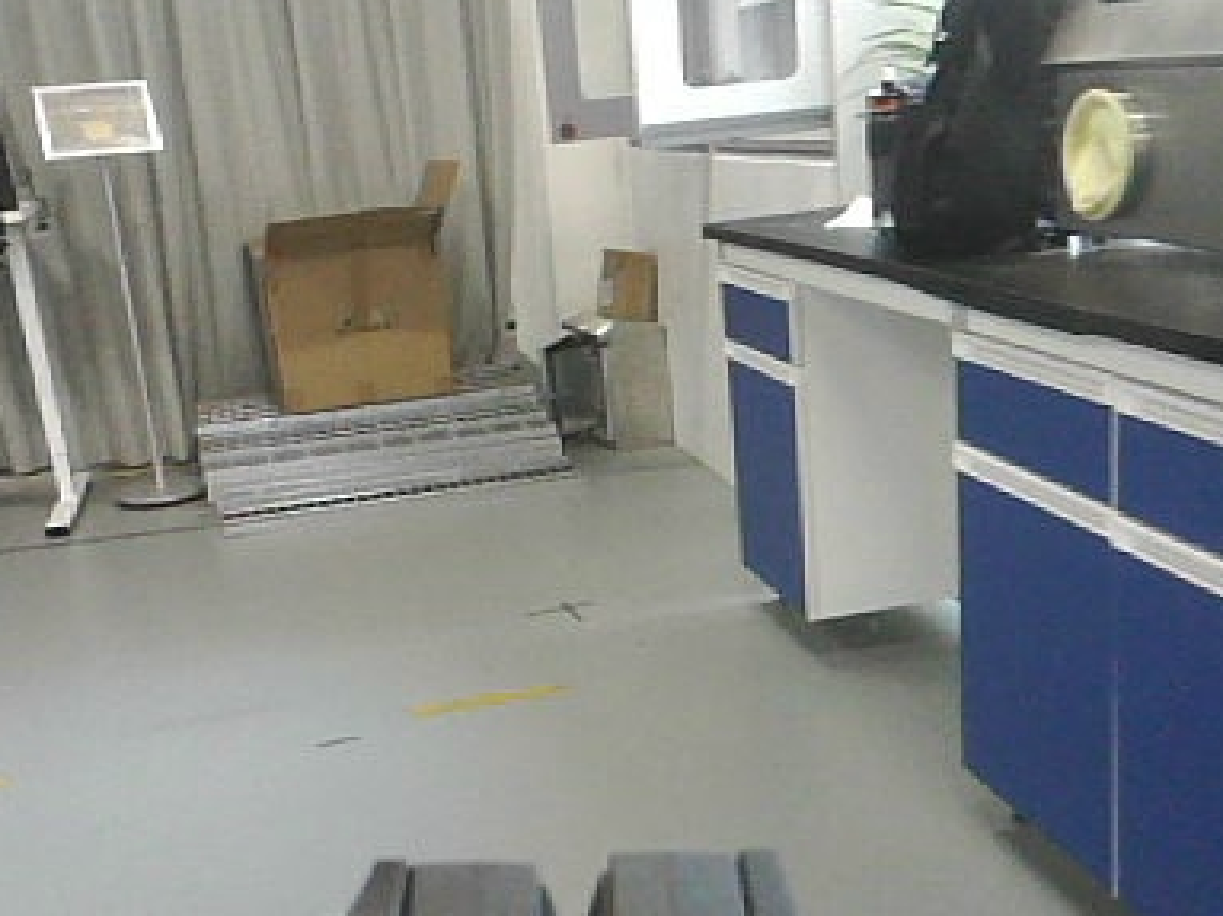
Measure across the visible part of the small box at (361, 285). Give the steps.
Real size ~ 50.9 cm
Opposite edges: (353, 216), (376, 399)
Size in pixels = sqrt((376 - 353)**2 + (399 - 216)**2) = 184 px
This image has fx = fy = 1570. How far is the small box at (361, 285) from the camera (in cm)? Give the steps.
Distance = focal length * real size / size in pixels = 1570 * 50.9 / 184 = 434.3 cm
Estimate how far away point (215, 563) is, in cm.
377.5
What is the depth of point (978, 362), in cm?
193.4
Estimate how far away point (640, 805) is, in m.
2.307
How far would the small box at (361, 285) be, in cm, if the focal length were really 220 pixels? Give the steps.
Distance = focal length * real size / size in pixels = 220 * 50.9 / 184 = 60.9 cm
